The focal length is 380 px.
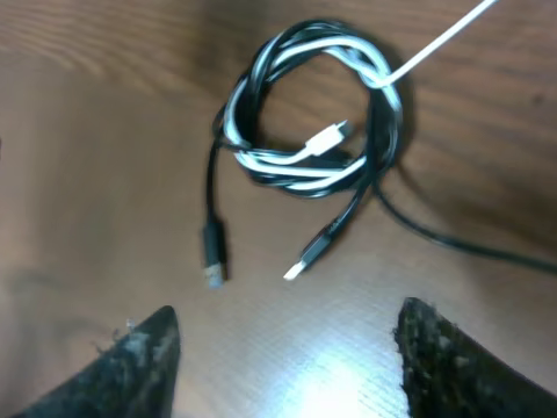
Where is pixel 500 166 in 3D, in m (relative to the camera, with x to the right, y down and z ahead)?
(0.105, -0.020, 0.176)

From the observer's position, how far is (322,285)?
0.209 meters

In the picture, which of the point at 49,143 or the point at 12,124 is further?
the point at 12,124

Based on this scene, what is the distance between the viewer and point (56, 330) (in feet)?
1.047

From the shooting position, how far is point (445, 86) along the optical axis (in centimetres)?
19.6

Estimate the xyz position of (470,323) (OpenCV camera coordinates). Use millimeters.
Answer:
(88, 52, 171)

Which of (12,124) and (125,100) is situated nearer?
(125,100)

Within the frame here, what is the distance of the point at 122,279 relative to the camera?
11.40 inches

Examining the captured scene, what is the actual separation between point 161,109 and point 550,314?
0.283 meters

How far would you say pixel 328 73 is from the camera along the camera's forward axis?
0.232 metres

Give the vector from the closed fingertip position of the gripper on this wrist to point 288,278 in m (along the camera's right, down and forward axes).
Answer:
(0.006, 0.005, 0.123)

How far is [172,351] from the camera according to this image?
3.55 inches

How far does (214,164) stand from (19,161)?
0.274 meters

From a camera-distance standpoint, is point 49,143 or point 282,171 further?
point 49,143

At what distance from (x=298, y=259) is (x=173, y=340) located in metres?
0.129

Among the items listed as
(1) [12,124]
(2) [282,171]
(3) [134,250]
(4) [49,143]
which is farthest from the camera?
(1) [12,124]

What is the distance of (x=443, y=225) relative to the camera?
184 mm

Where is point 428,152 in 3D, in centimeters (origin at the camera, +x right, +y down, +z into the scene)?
(7.8, -2.9, 19.4)

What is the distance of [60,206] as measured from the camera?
13.72 inches

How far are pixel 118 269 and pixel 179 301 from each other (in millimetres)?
69

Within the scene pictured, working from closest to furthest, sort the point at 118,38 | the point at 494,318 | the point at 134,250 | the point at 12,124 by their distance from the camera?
the point at 494,318 → the point at 134,250 → the point at 118,38 → the point at 12,124

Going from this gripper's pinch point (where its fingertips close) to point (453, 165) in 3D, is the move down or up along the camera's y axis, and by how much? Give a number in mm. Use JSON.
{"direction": "up", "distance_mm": 56}

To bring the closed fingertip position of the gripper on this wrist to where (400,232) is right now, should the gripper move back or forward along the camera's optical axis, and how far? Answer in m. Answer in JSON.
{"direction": "forward", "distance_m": 0.099}

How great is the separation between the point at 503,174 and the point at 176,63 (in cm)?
24.9

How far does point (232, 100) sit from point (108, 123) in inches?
6.06

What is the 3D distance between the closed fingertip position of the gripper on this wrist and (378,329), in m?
0.111

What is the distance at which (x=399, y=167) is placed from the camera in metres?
0.200
